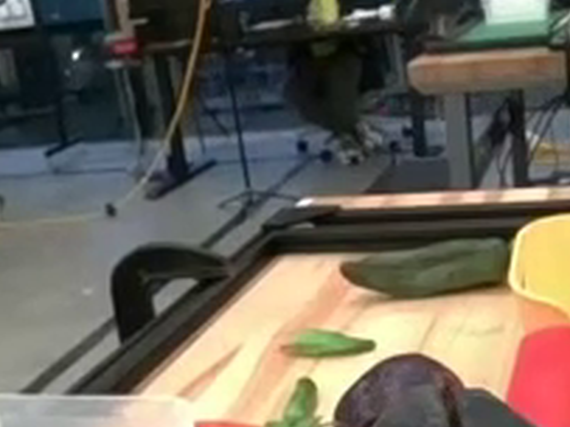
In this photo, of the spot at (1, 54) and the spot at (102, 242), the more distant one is the spot at (1, 54).
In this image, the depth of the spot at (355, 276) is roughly 0.721 meters.
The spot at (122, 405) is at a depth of 0.425 meters.
